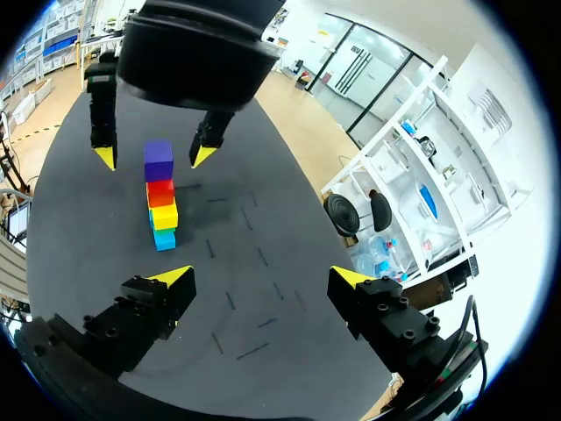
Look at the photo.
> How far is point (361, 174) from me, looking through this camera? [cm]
Around 150.0 centimeters.
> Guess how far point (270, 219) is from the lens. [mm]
Around 366 millimeters.
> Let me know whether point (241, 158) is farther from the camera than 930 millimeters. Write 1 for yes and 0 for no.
0
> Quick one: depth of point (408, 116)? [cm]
Around 121.5 centimeters.
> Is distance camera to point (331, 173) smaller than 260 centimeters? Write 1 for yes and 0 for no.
1
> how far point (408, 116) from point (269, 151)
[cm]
Around 163.4 centimeters.
